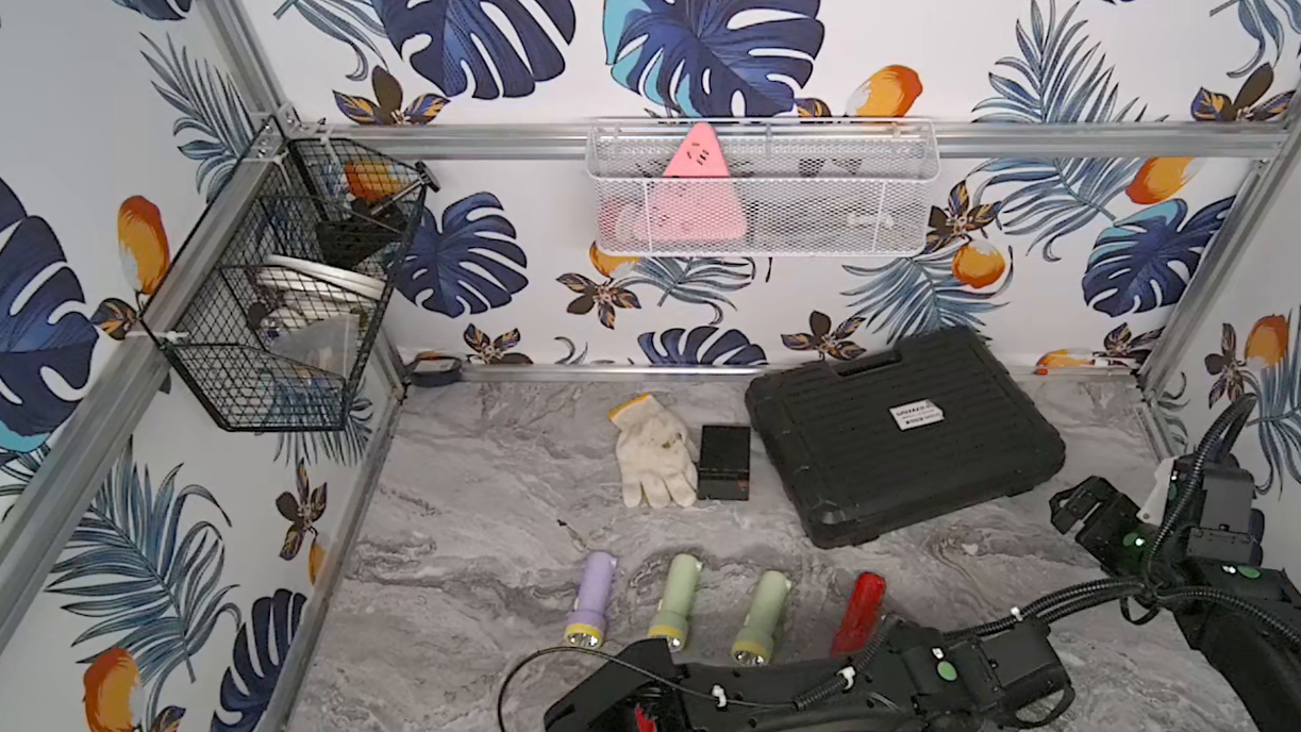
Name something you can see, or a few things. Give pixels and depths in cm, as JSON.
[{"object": "white wire shelf basket", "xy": [699, 187], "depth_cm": 93.9}, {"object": "black wire basket", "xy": [267, 314], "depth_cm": 86.2}, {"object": "small black box", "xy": [724, 460], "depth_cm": 108.3}, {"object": "pink triangle object", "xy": [699, 187], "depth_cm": 93.9}, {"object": "white work glove", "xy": [657, 465], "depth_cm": 112.2}, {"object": "black plastic tool case", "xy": [861, 445], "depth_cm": 106.0}]
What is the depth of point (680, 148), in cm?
91.0
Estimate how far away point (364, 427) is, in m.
1.200
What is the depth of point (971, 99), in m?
0.939
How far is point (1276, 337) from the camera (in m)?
0.999
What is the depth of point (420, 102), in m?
0.938
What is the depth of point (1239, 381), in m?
1.065
